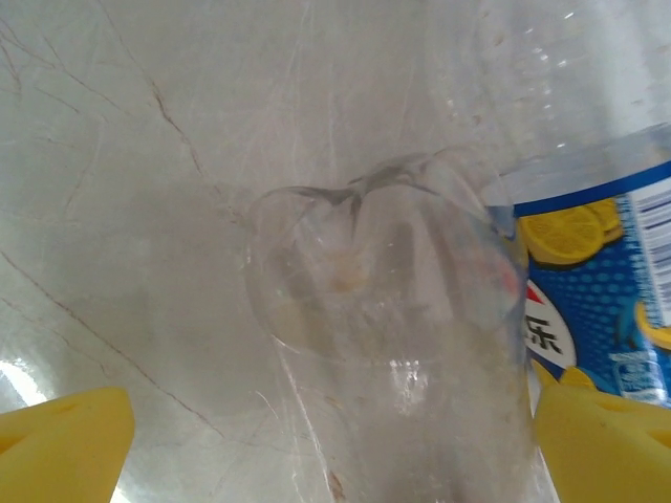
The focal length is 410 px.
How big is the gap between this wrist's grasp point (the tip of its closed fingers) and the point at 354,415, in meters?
0.040

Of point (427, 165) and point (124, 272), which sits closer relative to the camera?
point (124, 272)

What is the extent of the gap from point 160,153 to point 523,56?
0.123 m

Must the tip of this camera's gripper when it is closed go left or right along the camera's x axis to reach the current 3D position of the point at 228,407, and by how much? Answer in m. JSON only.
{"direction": "left", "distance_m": 0.030}

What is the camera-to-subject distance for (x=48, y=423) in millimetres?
72

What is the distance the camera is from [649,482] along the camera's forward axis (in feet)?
0.203

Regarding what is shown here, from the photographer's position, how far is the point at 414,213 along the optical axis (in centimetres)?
12.3

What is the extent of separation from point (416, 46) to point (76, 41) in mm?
95

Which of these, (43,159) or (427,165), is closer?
(43,159)

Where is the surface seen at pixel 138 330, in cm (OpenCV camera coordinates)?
(-5.1, 2.1, 10.9)

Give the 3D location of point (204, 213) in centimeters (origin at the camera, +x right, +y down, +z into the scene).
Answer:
(-3.4, -1.1, 11.2)

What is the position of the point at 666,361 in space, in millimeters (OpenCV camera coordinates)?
(77, 25, 94)

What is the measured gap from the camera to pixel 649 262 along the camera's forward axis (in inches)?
3.48

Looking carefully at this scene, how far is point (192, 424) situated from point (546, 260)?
0.341 feet

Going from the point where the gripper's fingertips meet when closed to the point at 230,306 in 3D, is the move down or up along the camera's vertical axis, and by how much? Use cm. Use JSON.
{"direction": "up", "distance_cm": 2.0}

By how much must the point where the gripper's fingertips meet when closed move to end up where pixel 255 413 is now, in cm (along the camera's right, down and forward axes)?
(-2.3, 1.2, 2.7)

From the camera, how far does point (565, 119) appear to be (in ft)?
0.486

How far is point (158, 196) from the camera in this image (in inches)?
4.26

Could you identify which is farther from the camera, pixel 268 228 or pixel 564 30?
pixel 564 30

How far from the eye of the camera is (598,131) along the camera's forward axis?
0.153 m

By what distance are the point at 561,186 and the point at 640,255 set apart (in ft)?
0.072

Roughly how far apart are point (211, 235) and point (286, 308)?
3.0 centimetres

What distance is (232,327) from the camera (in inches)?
4.59

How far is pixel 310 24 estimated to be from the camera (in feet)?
0.385

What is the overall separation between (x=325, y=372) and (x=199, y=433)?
1.56 inches
